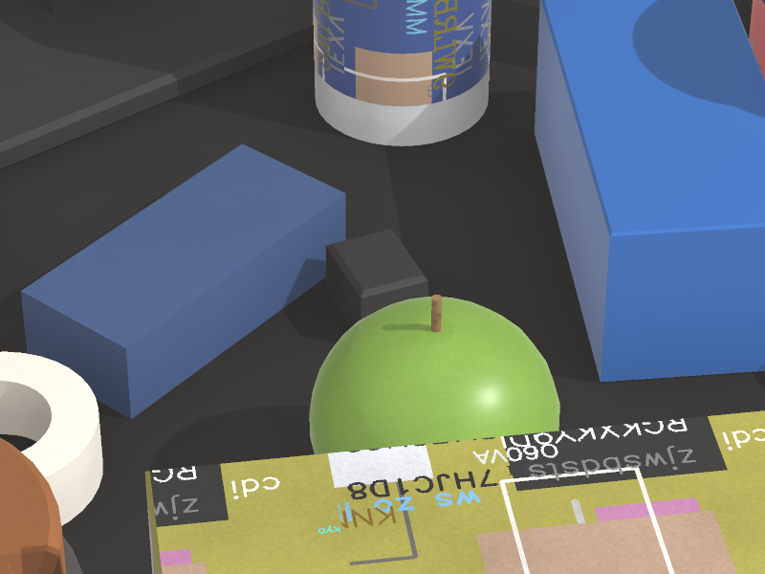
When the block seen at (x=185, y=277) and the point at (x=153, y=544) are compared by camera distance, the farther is the block seen at (x=185, y=277).
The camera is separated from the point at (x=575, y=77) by 78.0 cm.
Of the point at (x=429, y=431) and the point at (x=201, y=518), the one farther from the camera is the point at (x=429, y=431).
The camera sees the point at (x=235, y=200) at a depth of 77.7 cm.
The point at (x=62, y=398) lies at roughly 71.6 cm from the camera.
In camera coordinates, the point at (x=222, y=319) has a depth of 75.5 cm.
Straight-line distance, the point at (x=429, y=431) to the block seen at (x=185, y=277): 11.6 cm.
